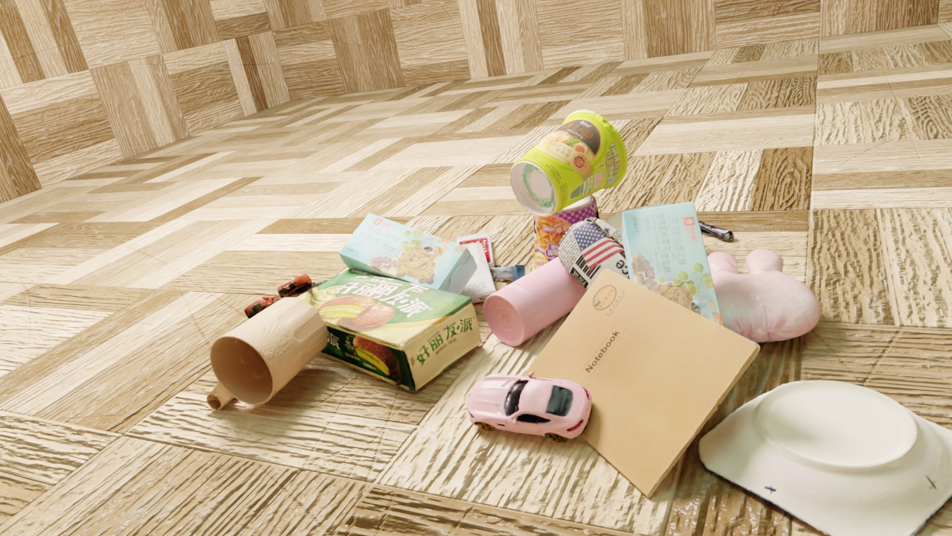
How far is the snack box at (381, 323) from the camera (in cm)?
81.9
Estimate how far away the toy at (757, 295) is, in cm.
73.2
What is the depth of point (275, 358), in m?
0.727
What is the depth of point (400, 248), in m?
0.867
